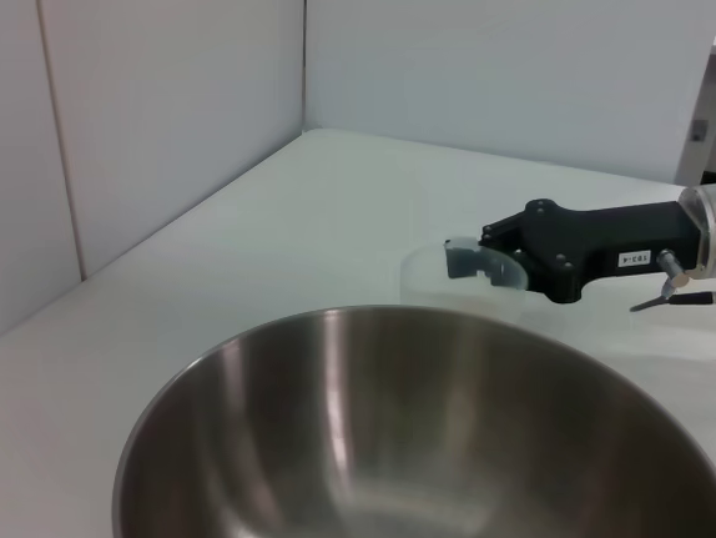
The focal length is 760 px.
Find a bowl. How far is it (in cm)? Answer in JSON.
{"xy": [417, 463], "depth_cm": 38.5}
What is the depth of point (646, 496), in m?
0.32
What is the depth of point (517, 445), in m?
0.37
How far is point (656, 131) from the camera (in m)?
0.73
